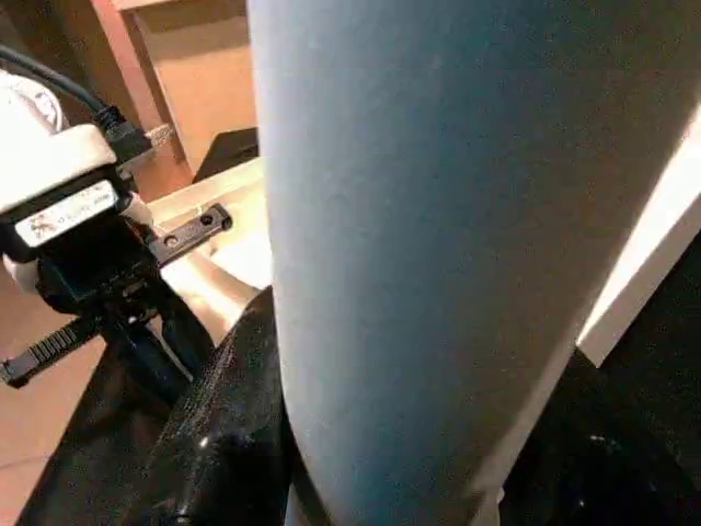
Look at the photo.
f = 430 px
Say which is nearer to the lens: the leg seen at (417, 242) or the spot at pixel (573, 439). leg seen at (417, 242)
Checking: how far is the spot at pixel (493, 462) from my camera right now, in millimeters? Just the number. 69
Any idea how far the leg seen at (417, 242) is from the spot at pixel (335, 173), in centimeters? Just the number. 1.1
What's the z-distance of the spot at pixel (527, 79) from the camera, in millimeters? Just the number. 36
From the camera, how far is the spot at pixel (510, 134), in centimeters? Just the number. 3.8
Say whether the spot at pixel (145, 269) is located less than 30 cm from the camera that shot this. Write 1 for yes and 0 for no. 1
